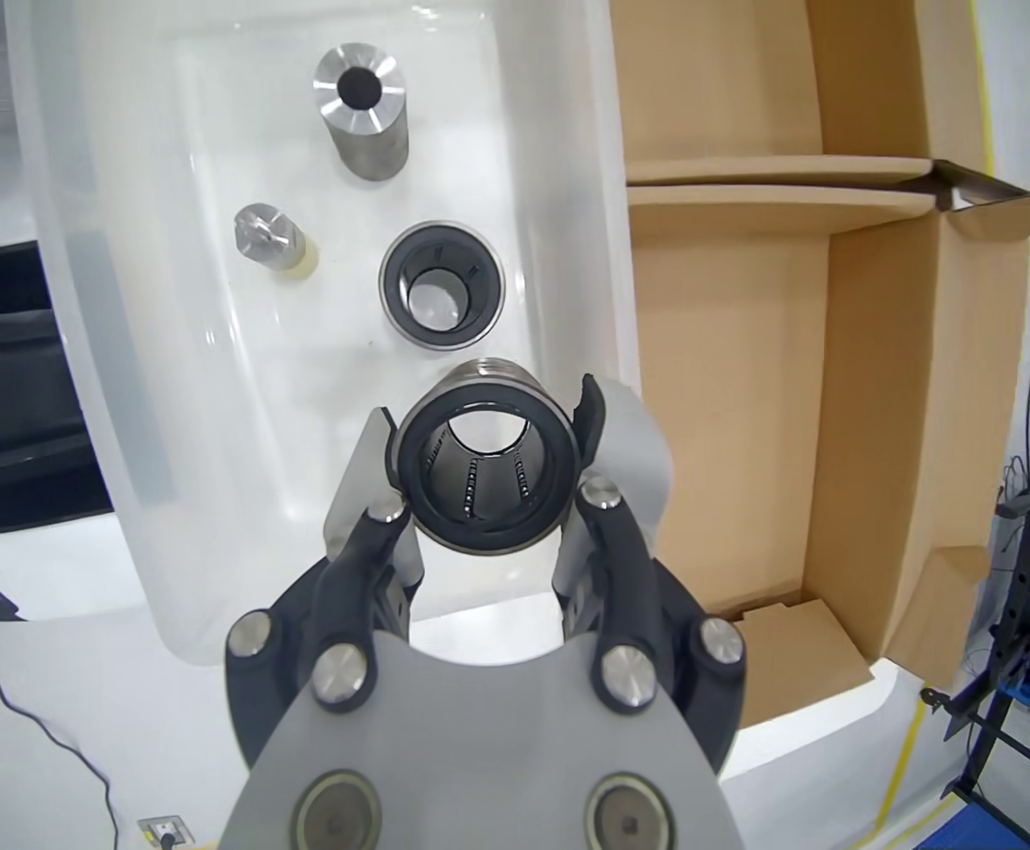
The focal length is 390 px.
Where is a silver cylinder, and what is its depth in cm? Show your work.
Position in the image: (359, 84)
Endpoints: (320, 114), (406, 110)
Size in pixels = √((406 - 320)² + (114 - 110)²) = 86 px
Real size ≈ 3.5 cm
Distance from the camera = focal length · real size / size in pixels = 390 · 3.5 / 86 = 15.9 cm
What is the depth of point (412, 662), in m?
0.059
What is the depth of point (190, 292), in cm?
20.1
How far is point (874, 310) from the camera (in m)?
0.242
